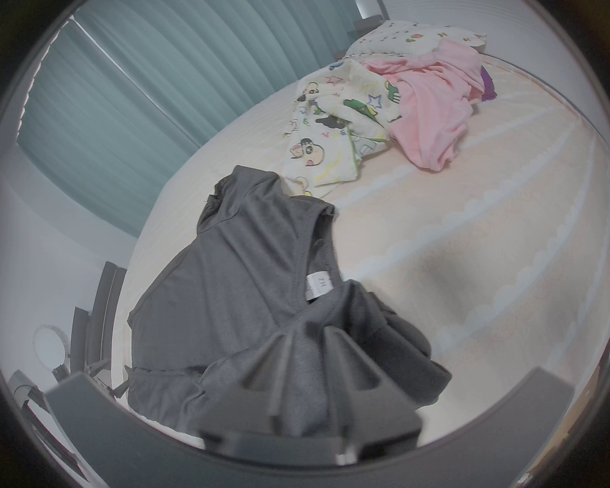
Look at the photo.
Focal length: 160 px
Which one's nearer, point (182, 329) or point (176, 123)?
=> point (182, 329)
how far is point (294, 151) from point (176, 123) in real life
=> 1562 millimeters
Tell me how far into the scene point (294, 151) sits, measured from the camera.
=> 240 millimeters
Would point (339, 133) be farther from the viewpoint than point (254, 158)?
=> no
